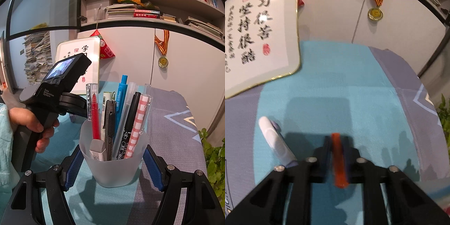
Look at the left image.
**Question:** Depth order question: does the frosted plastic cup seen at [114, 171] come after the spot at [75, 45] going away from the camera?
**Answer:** no

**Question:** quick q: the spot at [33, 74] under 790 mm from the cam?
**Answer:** no

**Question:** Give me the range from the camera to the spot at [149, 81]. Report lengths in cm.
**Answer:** That's 60.4 cm.

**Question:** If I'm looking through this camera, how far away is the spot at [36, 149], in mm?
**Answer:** I'd estimate 116 mm.

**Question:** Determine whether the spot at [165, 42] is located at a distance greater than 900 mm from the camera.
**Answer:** no

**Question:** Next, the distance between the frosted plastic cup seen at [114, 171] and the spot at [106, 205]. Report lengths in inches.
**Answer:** It comes to 2.9 in.

